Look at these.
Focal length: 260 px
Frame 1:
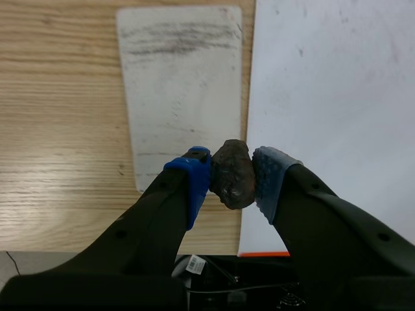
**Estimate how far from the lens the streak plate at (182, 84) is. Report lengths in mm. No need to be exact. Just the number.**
129

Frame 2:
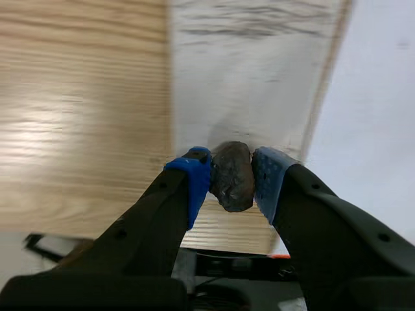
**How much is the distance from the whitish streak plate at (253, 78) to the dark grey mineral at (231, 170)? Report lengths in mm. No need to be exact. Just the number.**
45

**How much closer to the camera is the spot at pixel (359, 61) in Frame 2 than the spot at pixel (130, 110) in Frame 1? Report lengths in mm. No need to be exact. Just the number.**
31

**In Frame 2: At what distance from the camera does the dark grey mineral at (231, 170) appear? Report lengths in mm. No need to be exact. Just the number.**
128

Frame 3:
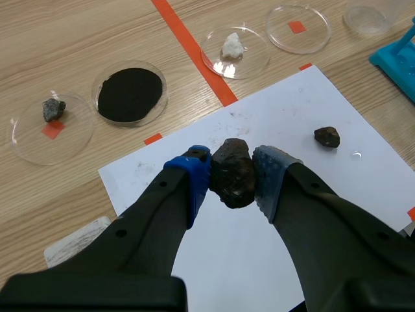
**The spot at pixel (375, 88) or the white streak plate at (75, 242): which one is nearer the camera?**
white streak plate at (75, 242)

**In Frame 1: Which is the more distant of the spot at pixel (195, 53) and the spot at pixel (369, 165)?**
spot at pixel (369, 165)

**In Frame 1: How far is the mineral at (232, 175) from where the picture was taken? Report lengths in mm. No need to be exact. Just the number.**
127

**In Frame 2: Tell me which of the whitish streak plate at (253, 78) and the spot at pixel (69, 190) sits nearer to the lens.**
whitish streak plate at (253, 78)

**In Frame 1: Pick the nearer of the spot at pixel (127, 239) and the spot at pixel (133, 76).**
spot at pixel (127, 239)

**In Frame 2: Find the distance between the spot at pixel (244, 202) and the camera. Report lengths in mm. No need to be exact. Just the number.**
127

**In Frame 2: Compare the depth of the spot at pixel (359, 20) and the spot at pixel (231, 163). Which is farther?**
spot at pixel (231, 163)

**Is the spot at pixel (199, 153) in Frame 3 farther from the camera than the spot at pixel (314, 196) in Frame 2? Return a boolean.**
True

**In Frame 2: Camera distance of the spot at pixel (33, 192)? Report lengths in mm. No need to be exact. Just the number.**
146

